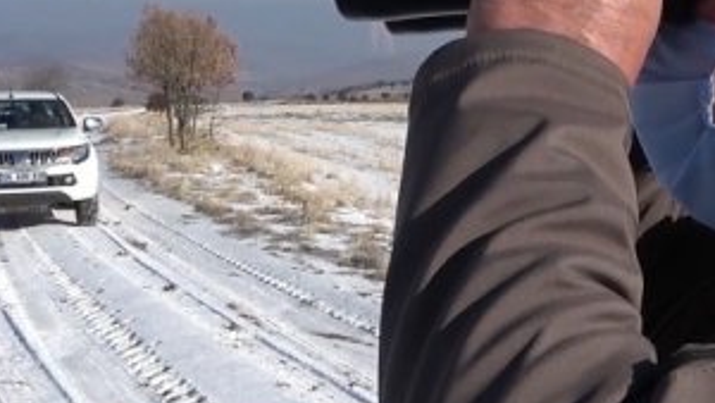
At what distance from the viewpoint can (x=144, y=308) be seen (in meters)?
9.74

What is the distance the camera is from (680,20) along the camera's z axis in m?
1.20

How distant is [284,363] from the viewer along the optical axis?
25.3 ft

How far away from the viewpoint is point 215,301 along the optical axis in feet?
32.6

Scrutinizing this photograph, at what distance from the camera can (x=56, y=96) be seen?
55.5 feet

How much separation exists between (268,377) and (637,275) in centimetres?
648

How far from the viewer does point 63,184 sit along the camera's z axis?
578 inches

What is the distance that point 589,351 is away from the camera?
896 millimetres

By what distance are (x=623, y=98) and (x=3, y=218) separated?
15.6 metres

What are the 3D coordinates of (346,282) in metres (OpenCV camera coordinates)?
(-0.08, 0.64, 10.67)

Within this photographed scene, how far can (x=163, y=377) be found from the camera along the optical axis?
24.8ft

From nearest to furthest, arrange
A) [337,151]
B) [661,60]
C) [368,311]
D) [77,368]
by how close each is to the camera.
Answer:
[661,60]
[77,368]
[368,311]
[337,151]

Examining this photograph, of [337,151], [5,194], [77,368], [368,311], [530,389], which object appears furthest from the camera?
[337,151]

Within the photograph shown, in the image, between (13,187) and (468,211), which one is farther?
(13,187)

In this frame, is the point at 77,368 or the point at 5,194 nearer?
the point at 77,368

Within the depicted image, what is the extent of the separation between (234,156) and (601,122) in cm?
2330

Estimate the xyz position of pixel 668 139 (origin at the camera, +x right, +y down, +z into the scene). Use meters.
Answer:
(0.32, -0.06, 1.35)

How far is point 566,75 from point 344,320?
8150mm

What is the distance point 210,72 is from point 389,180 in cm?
633

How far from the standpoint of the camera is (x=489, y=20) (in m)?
1.01

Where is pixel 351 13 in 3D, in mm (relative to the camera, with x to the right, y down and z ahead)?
(-5, -176, 1251)

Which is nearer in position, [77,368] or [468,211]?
[468,211]

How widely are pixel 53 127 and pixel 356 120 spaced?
3103 cm
